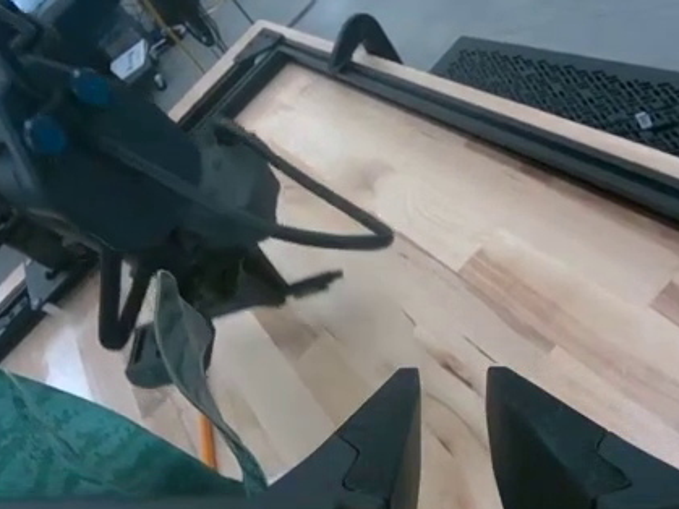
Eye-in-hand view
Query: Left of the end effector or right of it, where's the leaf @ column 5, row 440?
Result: Left
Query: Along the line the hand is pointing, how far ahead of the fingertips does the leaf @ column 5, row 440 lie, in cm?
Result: Approximately 4.7 centimeters
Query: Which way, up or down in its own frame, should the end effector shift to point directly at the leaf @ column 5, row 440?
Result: Down
